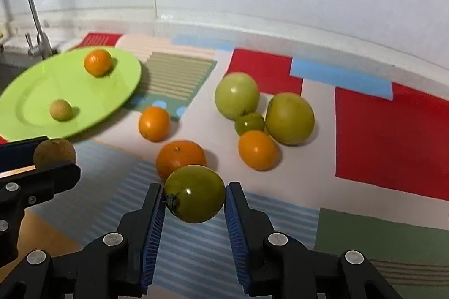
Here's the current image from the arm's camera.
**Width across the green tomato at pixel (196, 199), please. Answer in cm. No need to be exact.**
~3 centimetres

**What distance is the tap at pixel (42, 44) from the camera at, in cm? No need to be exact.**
~44 centimetres

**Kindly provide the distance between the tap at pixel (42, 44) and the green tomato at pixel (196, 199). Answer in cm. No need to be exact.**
~48 centimetres

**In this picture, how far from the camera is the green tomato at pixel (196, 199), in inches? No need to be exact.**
~4 inches

